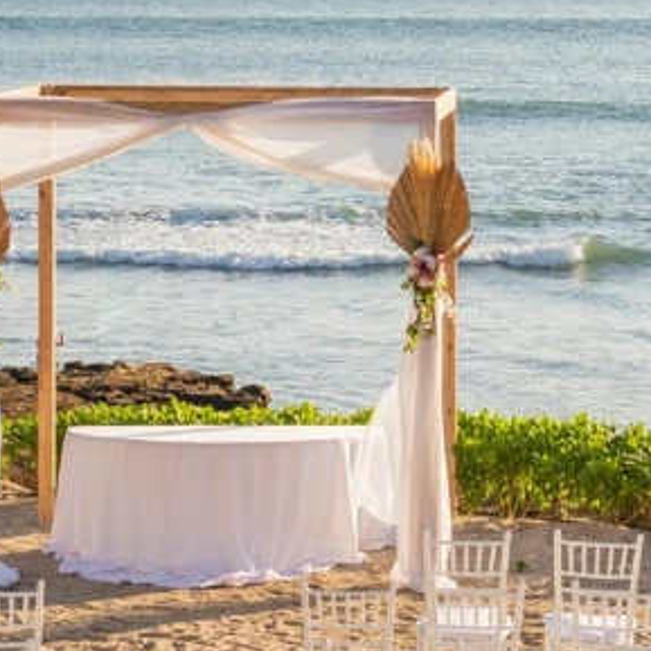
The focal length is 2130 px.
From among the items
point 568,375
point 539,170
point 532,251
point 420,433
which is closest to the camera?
point 420,433

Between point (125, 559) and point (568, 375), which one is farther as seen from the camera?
point (568, 375)

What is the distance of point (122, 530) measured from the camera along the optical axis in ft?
44.9

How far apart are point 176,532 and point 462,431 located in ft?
8.58

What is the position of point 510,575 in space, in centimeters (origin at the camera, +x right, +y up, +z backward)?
(119, -162, -1378)

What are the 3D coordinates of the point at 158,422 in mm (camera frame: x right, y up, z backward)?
(-1207, -700, -15400)

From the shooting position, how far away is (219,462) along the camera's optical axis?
13.6m

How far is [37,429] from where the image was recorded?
614 inches

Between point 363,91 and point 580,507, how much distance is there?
11.0 feet

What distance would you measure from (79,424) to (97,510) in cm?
204

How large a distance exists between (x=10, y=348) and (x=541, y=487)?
43.0 feet

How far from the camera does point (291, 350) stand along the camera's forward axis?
1075 inches

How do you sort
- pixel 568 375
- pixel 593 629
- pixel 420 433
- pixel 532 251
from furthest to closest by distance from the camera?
pixel 532 251 > pixel 568 375 > pixel 420 433 > pixel 593 629

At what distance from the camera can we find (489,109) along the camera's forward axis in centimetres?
5125

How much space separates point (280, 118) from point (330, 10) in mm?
61597

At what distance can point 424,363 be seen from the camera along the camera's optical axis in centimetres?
1322

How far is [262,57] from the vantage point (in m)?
61.5

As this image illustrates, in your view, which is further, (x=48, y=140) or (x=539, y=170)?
(x=539, y=170)

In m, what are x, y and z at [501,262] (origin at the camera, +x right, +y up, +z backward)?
(2.84, 1.01, -34.79)

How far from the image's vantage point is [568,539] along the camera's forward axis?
47.7ft

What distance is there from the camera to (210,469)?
44.7ft

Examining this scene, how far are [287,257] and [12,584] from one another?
20.6m

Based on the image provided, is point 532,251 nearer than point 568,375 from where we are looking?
No
